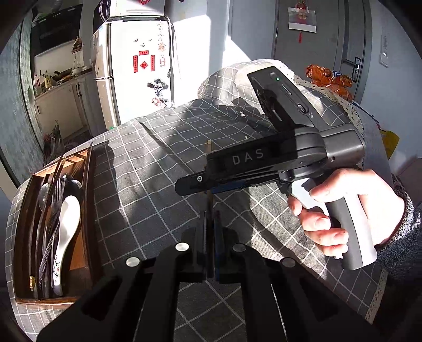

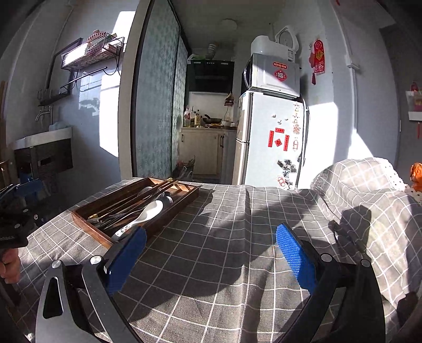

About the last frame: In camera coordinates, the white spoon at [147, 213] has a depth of 0.288m.
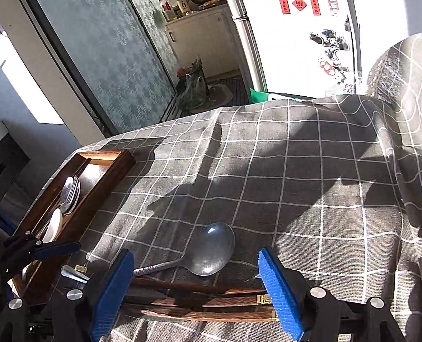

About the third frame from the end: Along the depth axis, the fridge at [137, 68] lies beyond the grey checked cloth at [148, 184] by 0.423m.
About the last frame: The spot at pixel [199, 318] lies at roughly 0.138m from the camera.
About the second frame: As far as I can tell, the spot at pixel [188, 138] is 2.169m from the camera.
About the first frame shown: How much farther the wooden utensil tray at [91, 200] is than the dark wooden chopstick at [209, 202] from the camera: 0.046m.
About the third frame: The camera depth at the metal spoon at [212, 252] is 0.167m.
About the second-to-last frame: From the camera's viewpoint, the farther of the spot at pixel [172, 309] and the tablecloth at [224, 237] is the tablecloth at [224, 237].
